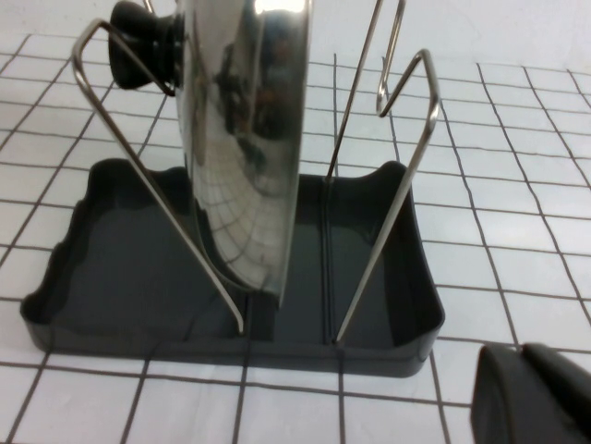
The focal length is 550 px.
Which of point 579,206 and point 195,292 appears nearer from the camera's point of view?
point 195,292

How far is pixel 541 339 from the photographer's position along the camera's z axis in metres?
0.381

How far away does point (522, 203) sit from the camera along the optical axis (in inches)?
19.31

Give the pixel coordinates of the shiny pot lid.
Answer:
(245,139)

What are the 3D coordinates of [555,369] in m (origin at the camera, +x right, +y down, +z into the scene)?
(0.047, 0.025, 0.099)

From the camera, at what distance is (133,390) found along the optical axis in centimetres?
33.0

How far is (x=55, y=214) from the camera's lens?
44.9 centimetres

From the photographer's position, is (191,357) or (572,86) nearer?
(191,357)

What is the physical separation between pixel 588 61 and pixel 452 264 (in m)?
0.413

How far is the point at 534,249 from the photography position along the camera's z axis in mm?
450

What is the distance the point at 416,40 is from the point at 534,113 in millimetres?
158

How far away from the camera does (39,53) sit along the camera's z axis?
621mm

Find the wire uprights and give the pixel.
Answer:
(388, 223)

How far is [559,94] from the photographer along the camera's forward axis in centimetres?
64.6

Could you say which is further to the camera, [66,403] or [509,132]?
[509,132]

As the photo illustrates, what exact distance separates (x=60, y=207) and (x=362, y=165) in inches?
10.38

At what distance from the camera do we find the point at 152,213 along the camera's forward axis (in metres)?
0.446

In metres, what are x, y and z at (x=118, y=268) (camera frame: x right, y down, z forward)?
(-0.122, 0.029, 0.401)

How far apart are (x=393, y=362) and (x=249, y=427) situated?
94mm
